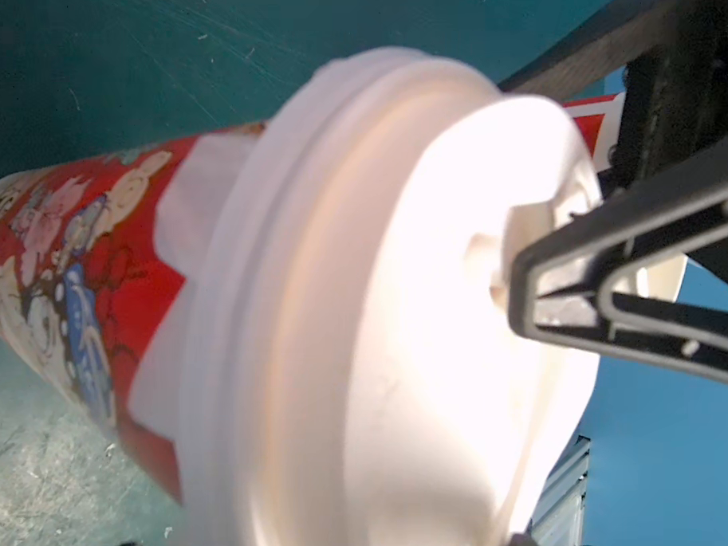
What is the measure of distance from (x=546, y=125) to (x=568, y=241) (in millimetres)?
17

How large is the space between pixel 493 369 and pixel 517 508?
0.03 meters

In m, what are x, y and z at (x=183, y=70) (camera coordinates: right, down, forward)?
(-0.078, -0.081, 0.221)

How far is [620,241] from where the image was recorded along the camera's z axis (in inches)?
3.44

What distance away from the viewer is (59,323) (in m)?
0.10

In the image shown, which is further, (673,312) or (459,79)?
(673,312)

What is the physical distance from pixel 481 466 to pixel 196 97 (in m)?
0.20

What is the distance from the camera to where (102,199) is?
0.340 feet

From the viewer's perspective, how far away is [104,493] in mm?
223

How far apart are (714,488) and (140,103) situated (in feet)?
2.42

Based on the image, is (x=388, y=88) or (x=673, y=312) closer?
(x=388, y=88)

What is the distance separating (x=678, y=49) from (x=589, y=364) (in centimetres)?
6.8

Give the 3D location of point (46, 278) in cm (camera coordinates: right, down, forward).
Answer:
(-6.7, 0.1, 10.7)

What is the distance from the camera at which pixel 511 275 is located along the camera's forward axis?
8.6 centimetres

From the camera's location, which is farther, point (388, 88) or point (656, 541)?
point (656, 541)

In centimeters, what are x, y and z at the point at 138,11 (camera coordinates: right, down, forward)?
(-9.1, -9.8, 20.2)

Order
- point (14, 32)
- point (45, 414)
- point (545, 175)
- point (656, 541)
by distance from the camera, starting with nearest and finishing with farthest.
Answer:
point (545, 175), point (14, 32), point (45, 414), point (656, 541)

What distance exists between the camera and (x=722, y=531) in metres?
0.67

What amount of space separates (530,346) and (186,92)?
187mm

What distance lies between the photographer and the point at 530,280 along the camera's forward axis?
0.09m

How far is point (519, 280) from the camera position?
8.5cm

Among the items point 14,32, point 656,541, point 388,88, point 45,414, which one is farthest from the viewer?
point 656,541

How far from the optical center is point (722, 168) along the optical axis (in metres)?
0.08
